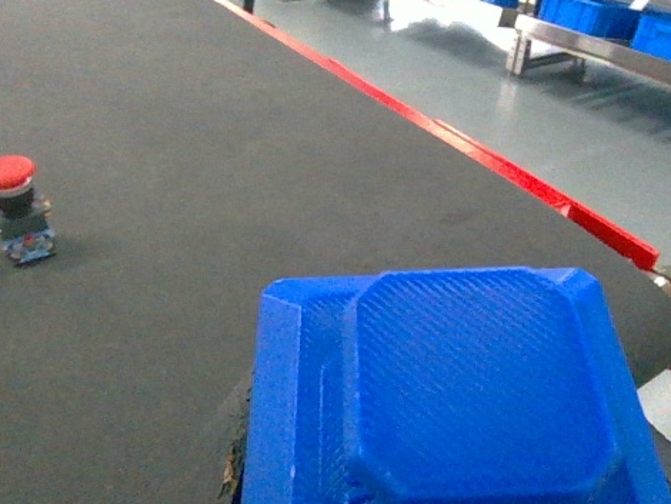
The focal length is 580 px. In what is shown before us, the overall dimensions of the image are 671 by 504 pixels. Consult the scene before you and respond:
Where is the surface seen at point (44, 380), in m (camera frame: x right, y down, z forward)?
(-0.180, 0.080, 0.370)

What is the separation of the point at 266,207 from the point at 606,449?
499 mm

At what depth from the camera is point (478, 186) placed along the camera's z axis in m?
0.593

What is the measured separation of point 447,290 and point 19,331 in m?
0.406

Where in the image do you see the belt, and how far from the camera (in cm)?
(187,177), 58.9 cm

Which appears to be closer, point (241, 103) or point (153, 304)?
point (153, 304)

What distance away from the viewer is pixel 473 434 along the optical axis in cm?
6.0

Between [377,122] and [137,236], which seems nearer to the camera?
[137,236]

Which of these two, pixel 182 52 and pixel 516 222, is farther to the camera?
pixel 182 52

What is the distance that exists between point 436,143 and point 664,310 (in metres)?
0.319

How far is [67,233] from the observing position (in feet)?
1.631

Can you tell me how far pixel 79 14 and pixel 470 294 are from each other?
1.175 meters

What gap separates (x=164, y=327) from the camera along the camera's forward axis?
41.1 centimetres

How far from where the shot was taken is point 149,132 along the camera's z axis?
0.677 m

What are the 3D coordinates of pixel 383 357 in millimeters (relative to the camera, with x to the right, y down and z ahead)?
(5, 12, 64)

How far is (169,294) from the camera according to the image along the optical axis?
1.437ft

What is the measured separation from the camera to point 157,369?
1.246 feet

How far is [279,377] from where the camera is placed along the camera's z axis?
0.225 ft
